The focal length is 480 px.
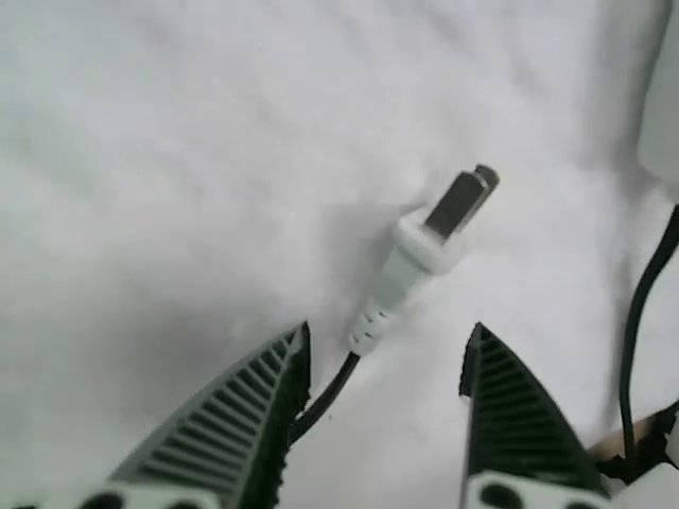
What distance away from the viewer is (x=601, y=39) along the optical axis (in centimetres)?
9.9

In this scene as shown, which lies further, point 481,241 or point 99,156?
point 481,241

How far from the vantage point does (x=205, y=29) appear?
0.274 feet

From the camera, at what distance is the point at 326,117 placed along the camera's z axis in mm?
96

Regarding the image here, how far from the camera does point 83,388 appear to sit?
121 mm

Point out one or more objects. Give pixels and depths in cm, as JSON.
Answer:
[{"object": "white plug", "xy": [425, 248], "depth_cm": 10.6}, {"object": "worktop", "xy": [159, 160], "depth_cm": 9.4}]

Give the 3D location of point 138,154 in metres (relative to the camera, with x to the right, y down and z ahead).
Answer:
(-0.039, -0.020, 0.092)

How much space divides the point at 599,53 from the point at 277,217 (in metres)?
0.08

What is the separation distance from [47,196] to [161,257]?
0.080 feet

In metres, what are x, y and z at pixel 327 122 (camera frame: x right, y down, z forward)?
(-0.002, -0.027, 0.097)

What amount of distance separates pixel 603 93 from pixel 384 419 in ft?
0.35

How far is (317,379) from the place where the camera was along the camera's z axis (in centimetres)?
13.5

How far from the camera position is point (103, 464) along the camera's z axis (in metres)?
0.14

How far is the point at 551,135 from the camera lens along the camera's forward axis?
109 mm

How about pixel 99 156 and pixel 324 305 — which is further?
pixel 324 305

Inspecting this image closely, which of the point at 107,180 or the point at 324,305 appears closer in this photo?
the point at 107,180

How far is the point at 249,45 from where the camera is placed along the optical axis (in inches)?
3.40
